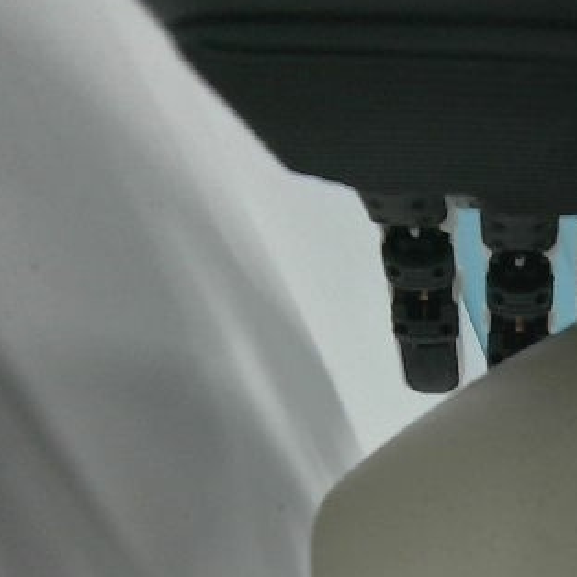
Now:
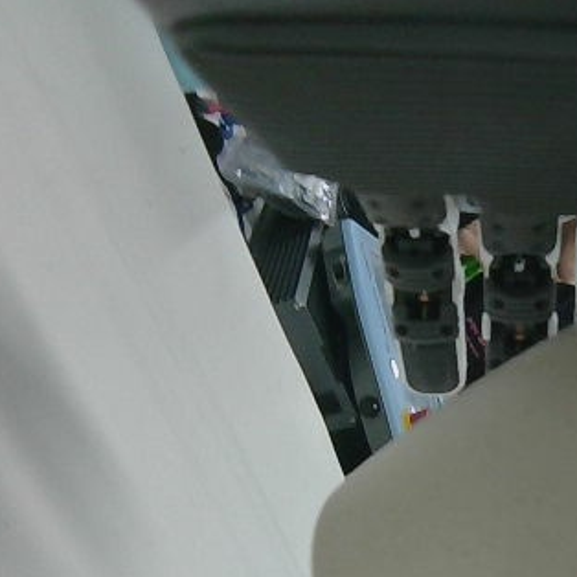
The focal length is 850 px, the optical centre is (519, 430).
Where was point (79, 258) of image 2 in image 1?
hidden
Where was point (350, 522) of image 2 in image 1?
moved
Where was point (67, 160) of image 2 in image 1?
hidden
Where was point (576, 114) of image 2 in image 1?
on the gripper
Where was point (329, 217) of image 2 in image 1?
hidden
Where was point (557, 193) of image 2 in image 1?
on the gripper
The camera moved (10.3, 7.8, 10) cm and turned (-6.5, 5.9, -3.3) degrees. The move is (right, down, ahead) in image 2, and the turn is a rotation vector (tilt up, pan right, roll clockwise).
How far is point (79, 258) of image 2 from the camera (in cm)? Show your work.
Match in image 1: hidden, so can't triangulate
Depth by eye ≈ 30.1 cm
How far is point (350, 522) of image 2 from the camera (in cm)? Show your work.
Match in image 1: it moved, so can't triangulate
Depth by eye ≈ 12.5 cm
